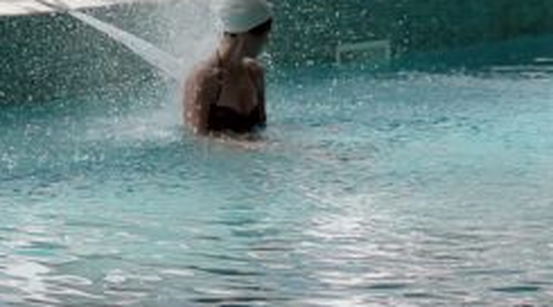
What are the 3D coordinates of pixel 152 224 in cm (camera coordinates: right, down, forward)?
(-42, 24, 888)

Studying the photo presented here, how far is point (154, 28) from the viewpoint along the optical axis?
13325mm

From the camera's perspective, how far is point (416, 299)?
7574 millimetres

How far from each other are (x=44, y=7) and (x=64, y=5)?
1.21 feet

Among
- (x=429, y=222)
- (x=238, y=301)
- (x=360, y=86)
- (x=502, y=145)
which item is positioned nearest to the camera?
(x=238, y=301)

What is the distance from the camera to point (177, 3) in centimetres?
1371

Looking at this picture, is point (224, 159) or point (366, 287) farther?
point (224, 159)

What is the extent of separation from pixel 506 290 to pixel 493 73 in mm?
6354

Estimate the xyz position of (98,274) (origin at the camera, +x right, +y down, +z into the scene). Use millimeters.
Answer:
(-544, 368, 7967)

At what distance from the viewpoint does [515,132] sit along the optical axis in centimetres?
1147

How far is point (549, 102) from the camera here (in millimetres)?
12650

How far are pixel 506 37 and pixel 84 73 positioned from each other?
13.1 ft

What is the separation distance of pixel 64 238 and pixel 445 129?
3.25 metres

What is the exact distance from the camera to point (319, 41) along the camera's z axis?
14128 millimetres

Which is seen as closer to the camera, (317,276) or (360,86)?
(317,276)

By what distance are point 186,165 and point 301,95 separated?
8.74ft

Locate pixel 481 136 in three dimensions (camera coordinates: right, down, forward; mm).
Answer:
(885, -73, 11297)

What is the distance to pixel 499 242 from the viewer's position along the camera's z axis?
859 centimetres

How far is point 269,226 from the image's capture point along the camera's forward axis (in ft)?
29.0

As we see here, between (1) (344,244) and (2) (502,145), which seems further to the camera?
(2) (502,145)

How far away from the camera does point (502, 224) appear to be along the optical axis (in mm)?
8949

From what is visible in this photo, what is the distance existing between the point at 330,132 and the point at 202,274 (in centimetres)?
333

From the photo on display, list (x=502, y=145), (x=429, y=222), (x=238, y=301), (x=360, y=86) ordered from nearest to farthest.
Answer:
(x=238, y=301) < (x=429, y=222) < (x=502, y=145) < (x=360, y=86)
